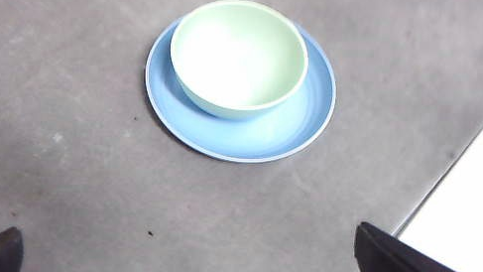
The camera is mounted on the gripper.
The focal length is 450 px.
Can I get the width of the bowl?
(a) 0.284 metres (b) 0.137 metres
b

